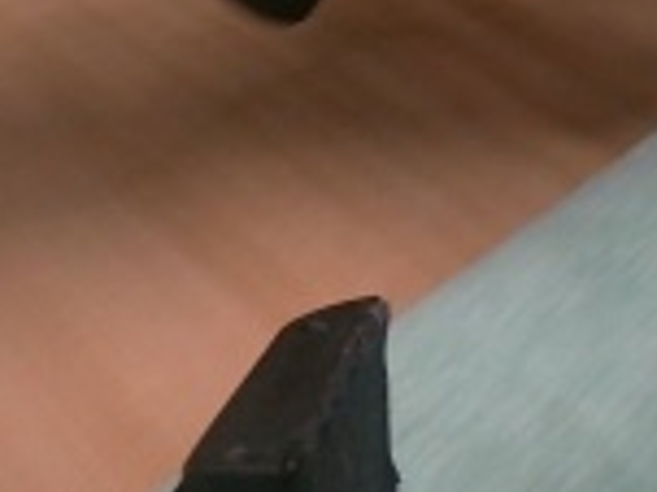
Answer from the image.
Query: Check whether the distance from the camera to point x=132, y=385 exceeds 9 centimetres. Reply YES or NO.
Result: YES
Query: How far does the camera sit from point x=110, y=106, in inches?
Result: Approx. 8.0 inches
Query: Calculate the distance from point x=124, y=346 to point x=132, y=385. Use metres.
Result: Approx. 0.008 metres
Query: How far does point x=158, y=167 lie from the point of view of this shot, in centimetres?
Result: Approx. 18.9 centimetres
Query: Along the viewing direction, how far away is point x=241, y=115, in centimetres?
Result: Approx. 19.3 centimetres
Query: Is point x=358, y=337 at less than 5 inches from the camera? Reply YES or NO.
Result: YES
